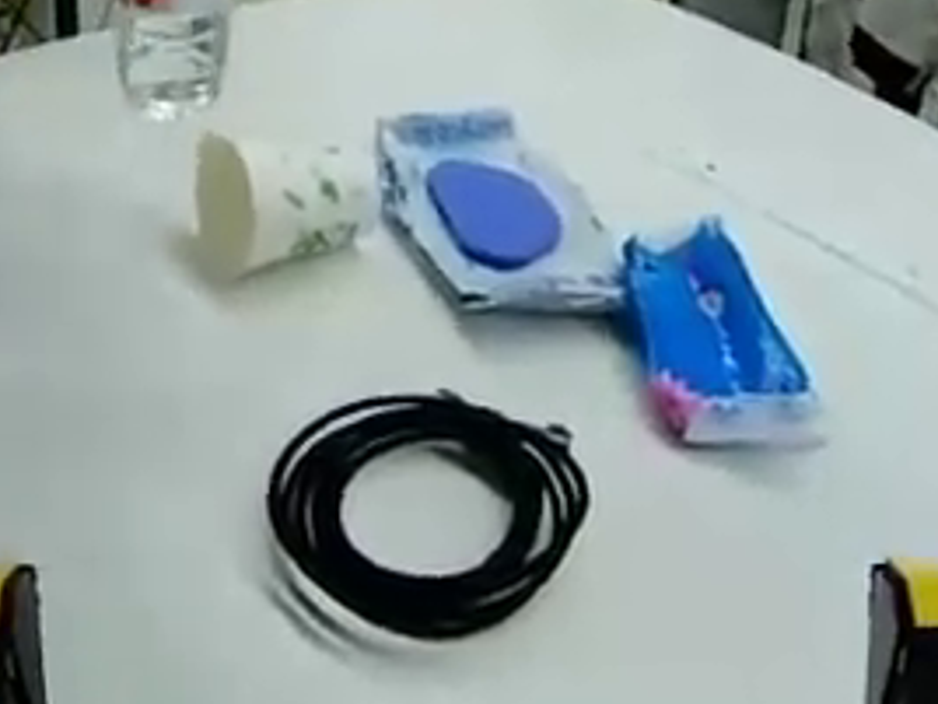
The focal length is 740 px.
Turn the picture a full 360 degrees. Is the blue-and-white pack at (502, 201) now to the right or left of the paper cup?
right
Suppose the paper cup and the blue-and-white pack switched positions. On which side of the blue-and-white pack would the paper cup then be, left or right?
right
